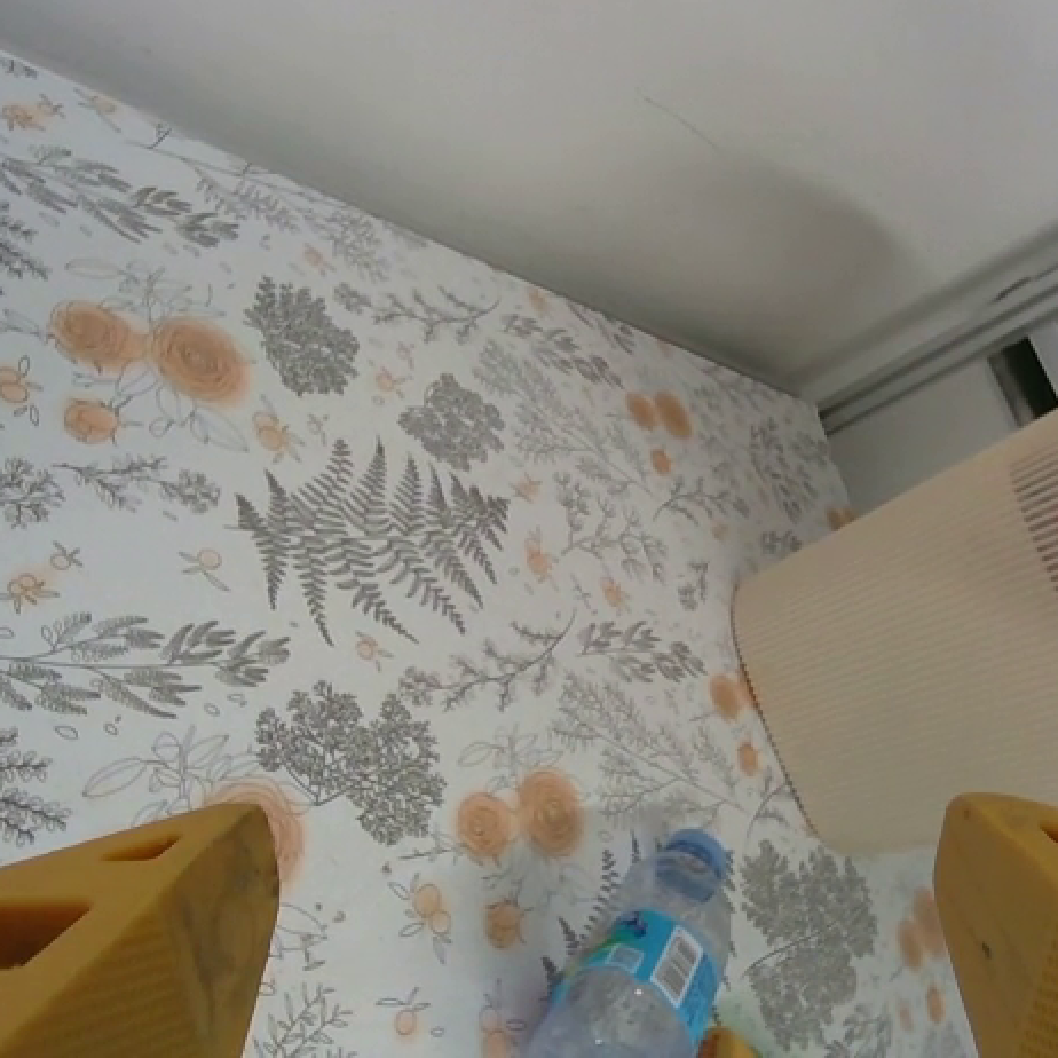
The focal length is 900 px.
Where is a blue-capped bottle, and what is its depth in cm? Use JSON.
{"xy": [635, 999], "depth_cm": 31.5}
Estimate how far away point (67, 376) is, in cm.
33.1
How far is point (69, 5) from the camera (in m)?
0.417
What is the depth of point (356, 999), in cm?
31.4
